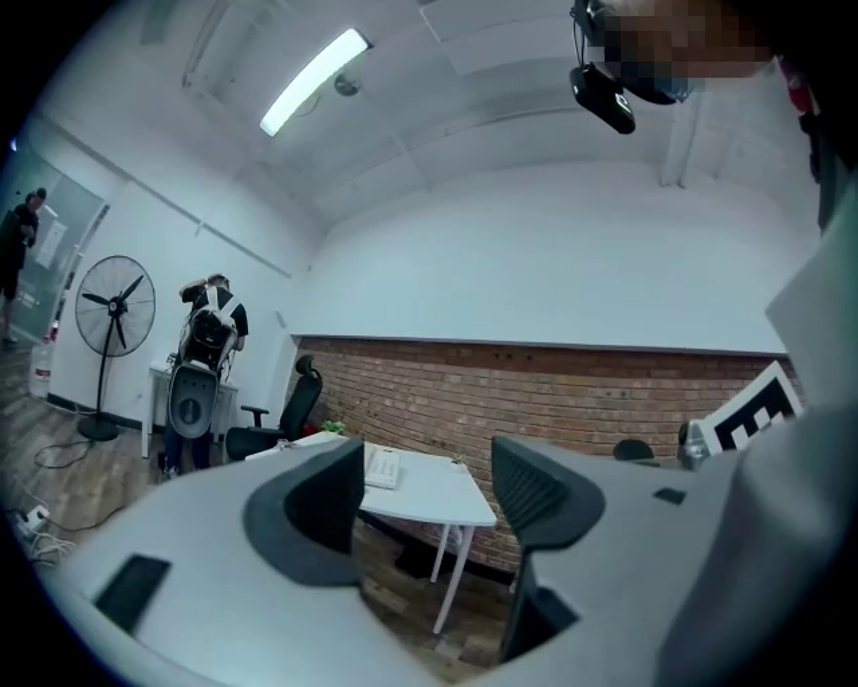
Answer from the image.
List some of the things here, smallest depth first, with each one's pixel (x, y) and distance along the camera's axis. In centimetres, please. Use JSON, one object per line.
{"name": "white keyboard", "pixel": [381, 464], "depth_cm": 64.7}
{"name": "black office chair", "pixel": [303, 381], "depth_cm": 153.3}

